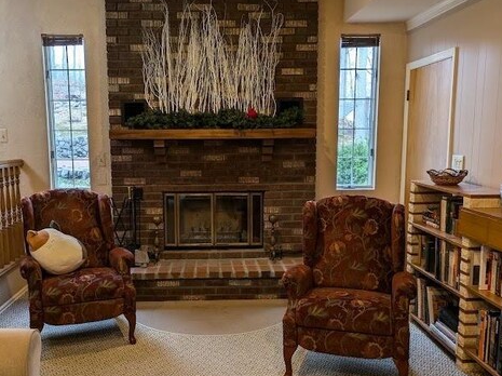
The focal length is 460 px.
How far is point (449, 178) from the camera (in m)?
3.010
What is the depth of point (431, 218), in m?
3.205
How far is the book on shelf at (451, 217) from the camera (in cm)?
295.9
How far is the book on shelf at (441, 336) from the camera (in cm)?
298.6
